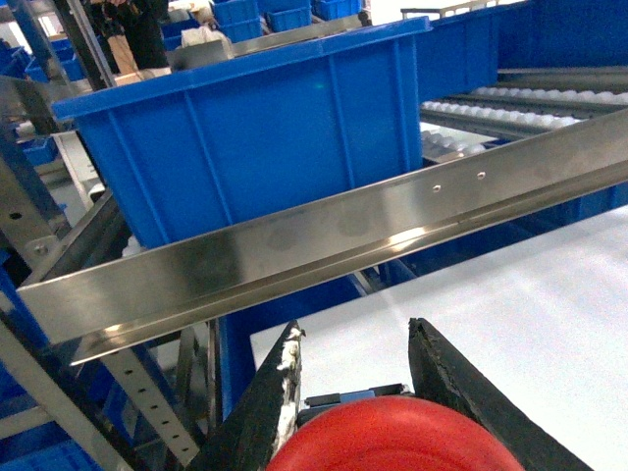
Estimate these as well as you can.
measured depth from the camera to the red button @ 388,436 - 2.5 inches.
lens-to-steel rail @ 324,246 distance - 16.8 inches.
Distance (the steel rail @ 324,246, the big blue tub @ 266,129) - 5.3 inches.
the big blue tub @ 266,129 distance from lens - 14.6 inches.
